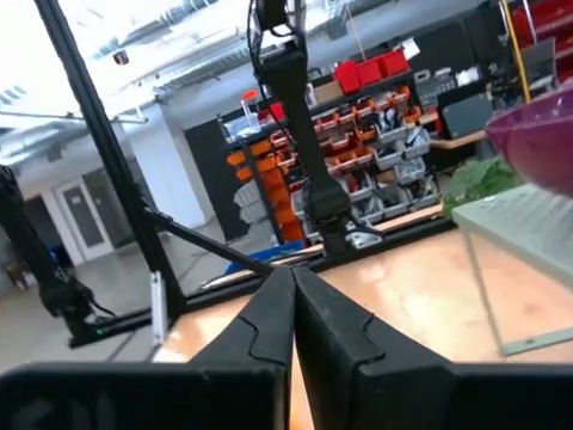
Is the purple bowl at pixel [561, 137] higher or lower than the gripper's aim point in the wrist camera, and by what distance, in inches? No need to be exact.
Up: 1 inch
How far is it, along the gripper's heading, from the fingertips to the purple bowl, in inches? No need to be exact.
Around 4 inches
You're trying to reach the purple bowl. Move left or right?
Right
